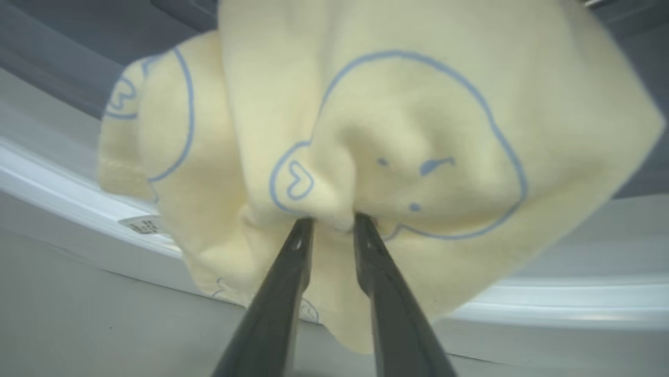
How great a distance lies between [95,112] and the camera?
0.311ft

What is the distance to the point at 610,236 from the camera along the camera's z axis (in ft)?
0.317

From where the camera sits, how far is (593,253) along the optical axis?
0.104 metres

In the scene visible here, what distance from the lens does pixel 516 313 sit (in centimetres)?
13.4

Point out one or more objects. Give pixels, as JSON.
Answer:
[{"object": "pale cream-yellow garment", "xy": [418, 131]}]
